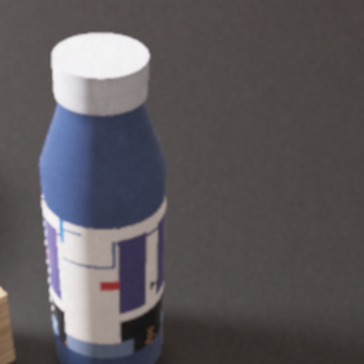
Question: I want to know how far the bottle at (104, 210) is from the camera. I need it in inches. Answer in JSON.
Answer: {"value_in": 10.6}

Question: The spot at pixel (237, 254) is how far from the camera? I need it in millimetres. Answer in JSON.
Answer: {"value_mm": 387}

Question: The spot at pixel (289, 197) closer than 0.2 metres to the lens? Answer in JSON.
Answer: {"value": false}

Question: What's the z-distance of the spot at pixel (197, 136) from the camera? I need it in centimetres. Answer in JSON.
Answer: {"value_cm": 47.1}

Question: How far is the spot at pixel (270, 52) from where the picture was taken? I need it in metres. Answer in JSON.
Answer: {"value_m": 0.563}

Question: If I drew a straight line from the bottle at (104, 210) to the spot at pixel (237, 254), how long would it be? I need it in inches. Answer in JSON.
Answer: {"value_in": 5.2}

